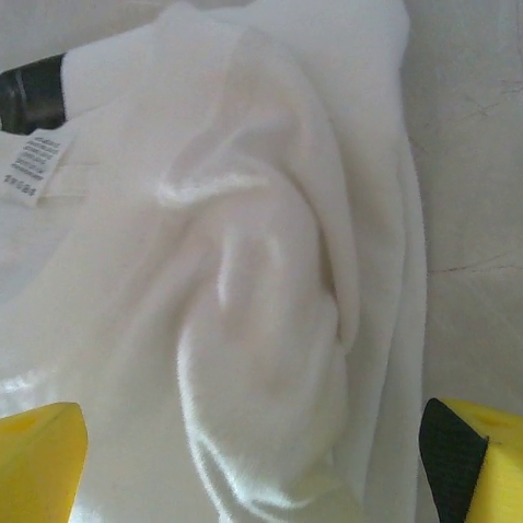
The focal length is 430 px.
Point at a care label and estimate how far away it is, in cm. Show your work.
Position in the image: (34, 166)
Opposite edges: (13, 199), (52, 130)
Size in pixels = √((52 - 13)² + (199 - 130)²) = 79 px
Actual size ≈ 2.9 cm
Distance = focal length · actual size / size in pixels = 430 · 2.9 / 79 = 15.8 cm
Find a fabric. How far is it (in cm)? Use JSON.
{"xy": [369, 228], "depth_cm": 10.5}
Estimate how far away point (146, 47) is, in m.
0.13
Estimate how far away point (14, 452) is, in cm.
6.9
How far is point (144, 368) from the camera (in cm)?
11.9
